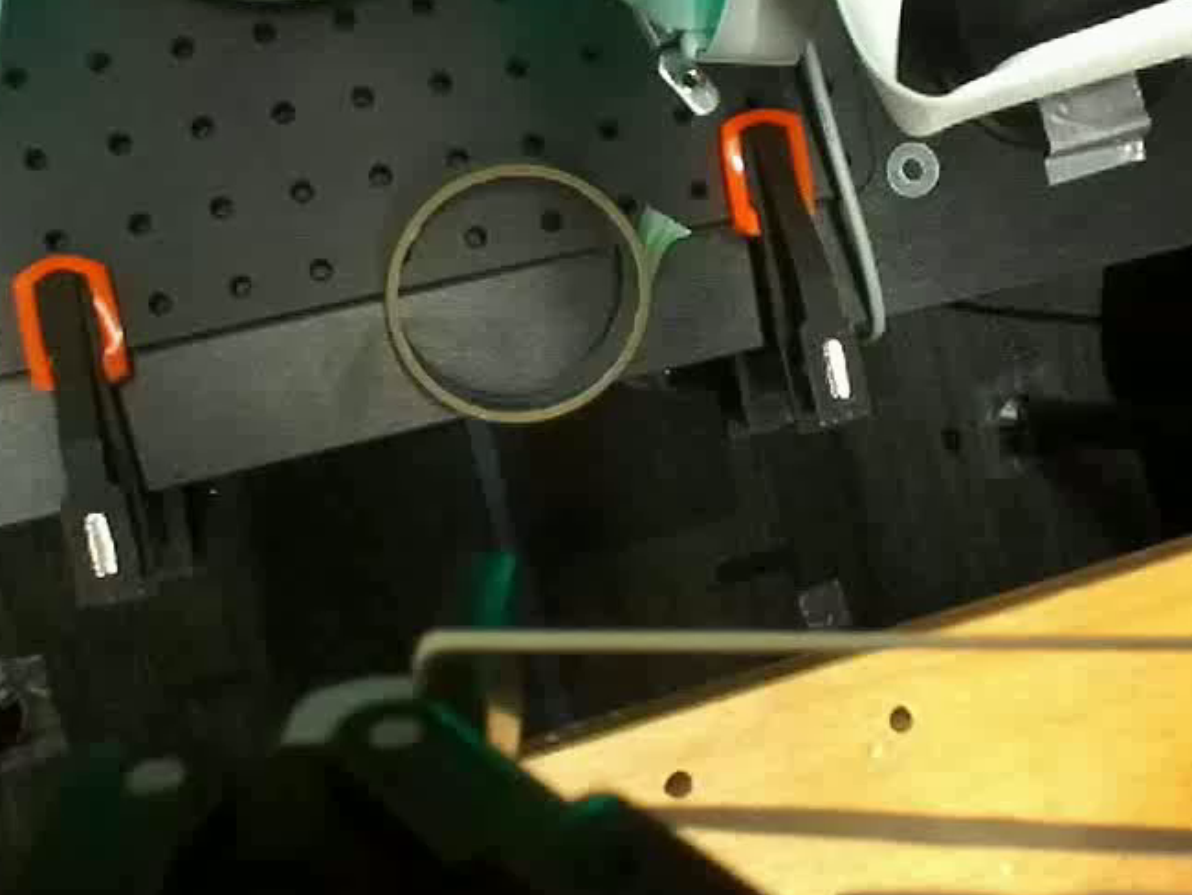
### How much is the width of the tape roll? No need to be exact. Tell me briefly.
9 cm wide.

### Where along the depth axis is the tape roll, counting from the camera? No need to be exact. Tell me briefly.
44 cm.

